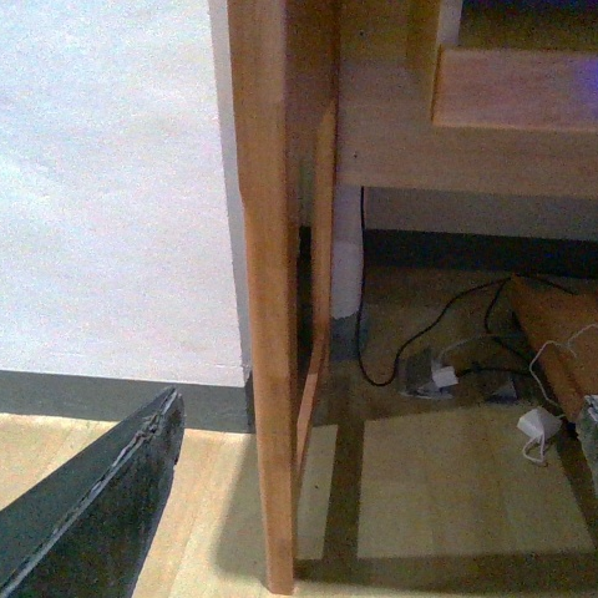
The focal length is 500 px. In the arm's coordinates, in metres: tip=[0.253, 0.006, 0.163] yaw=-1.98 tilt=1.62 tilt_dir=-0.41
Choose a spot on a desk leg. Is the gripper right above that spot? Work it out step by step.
Desk leg: at (268, 313)
Where the gripper would land: below the picture
Error right in the picture ≈ -0.060 m
Error up in the picture ≈ 0.294 m
Picture right, in the arm's axes = (cos(yaw), sin(yaw)) = (cos(-1.98), sin(-1.98)) = (-0.398, -0.917)
Picture up, in the arm's axes = (-sin(yaw), cos(yaw)) = (0.917, -0.398)
Move = error right × picture right + error up × picture up = -0.060 × (-0.398, -0.917) + 0.294 × (0.917, -0.398) = (0.293, -0.062) m
New position = tip + move = (0.253, 0.006) + (0.293, -0.062) = (0.546, -0.056) m
Distance to move = √(0.293² + (-0.062)²) = 0.299 m
Lined up (within 0.02 m)? 0.299 ≥ 0.02, so no
